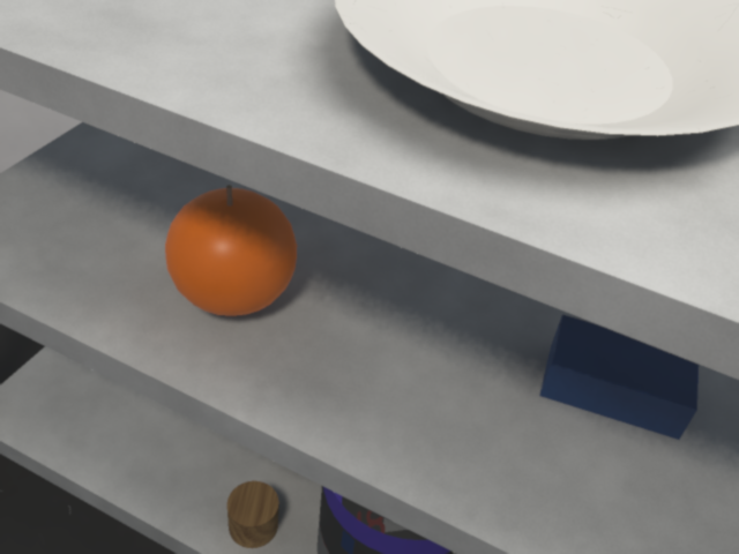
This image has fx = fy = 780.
**Question:** From this vantage point, how far off is the block at (620, 377) in centimetres? Reply in plain English.
**Answer:** Relative to the camera, the block at (620, 377) sits at a depth of 34.6 cm.

**Question:** please estimate depth for the cylinder at (253, 514)
In centimetres, please. Reply in plain English.
**Answer:** The camera is separated from the cylinder at (253, 514) by 44.2 cm.

**Question:** distance from camera to the surface at (424, 305) in centimetres? Reply in plain English.
**Answer:** The distance between the camera and the surface at (424, 305) comes out to 40.3 cm.

**Question:** Which has the larger distance to the camera, the surface at (270, 544) or the surface at (127, 67)? Reply in plain English.
**Answer:** Of the surface at (270, 544) and the surface at (127, 67), the one sitting further away is the surface at (270, 544).

**Question:** Which is farther out, the surface at (703, 290) or the surface at (274, 474)? Reply in plain English.
**Answer:** Of the two, the surface at (703, 290) and the surface at (274, 474), the farther is the surface at (274, 474).

**Question:** Is the surface at (385, 492) at less than 70 cm from the camera? (yes/no)
**Answer:** Yes.

